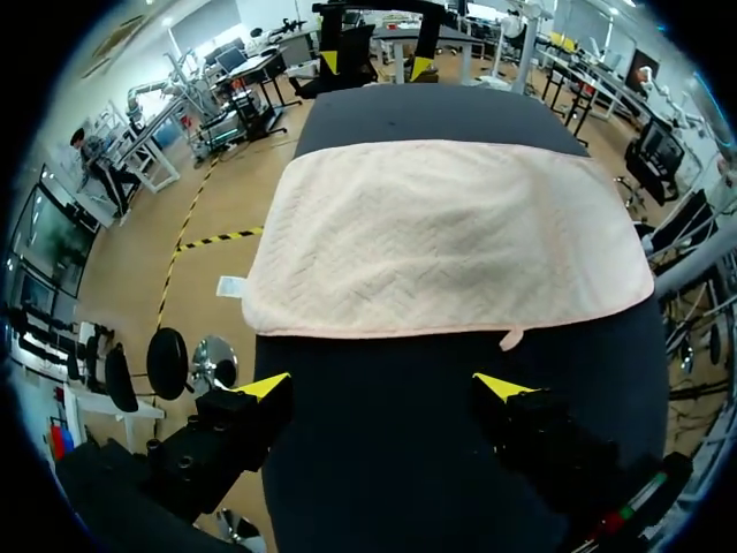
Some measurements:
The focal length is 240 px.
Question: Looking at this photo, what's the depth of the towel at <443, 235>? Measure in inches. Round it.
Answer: 12 in.

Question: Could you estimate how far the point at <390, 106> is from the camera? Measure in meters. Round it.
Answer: 0.44 m.

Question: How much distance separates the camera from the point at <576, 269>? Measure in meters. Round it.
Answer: 0.26 m.

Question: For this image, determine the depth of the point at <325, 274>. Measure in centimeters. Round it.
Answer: 29 cm.

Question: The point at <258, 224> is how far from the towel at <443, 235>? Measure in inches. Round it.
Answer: 51 in.

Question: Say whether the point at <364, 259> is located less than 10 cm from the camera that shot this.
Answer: No.

